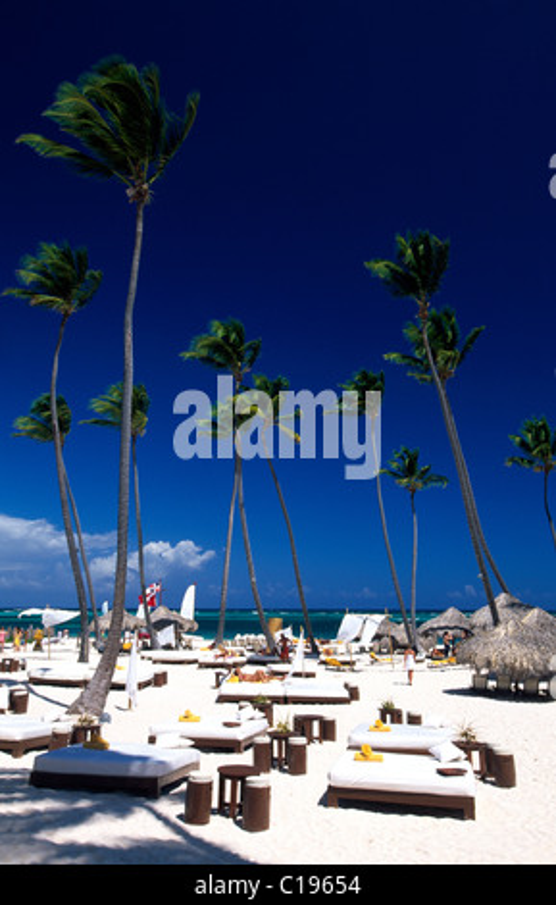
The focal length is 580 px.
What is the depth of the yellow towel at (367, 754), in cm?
711.7
